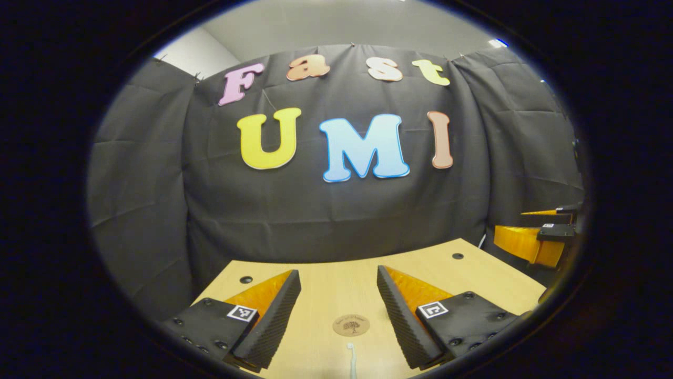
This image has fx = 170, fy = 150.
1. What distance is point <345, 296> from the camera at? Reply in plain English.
Point <345, 296> is at a depth of 0.462 m.
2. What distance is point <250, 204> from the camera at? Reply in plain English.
Point <250, 204> is at a depth of 0.776 m.
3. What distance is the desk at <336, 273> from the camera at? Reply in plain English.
The desk at <336, 273> is at a depth of 0.626 m.
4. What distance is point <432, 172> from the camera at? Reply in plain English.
Point <432, 172> is at a depth of 0.786 m.
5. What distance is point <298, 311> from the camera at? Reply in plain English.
Point <298, 311> is at a depth of 0.385 m.
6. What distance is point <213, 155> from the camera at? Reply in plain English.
Point <213, 155> is at a depth of 0.739 m.
